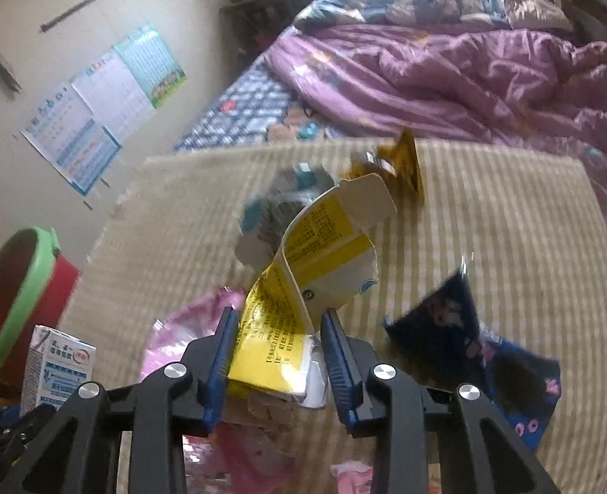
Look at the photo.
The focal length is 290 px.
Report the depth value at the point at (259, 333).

109 millimeters.

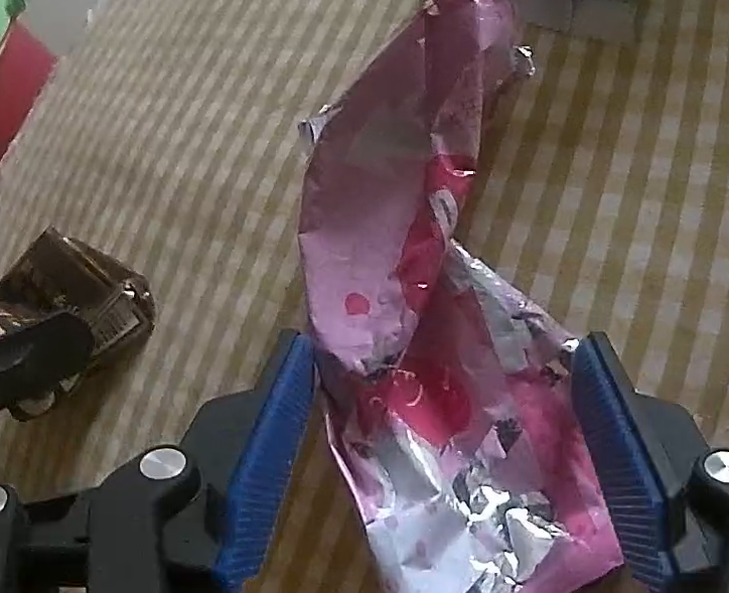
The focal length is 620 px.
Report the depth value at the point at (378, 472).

122 millimeters.

